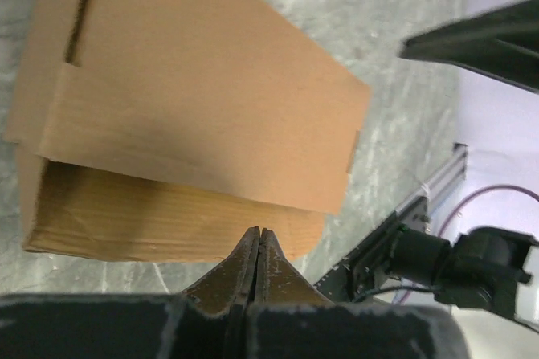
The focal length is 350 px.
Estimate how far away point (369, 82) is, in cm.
33.5
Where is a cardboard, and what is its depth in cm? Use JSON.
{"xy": [185, 120], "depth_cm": 14.0}
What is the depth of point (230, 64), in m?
0.150
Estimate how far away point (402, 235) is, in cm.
42.6
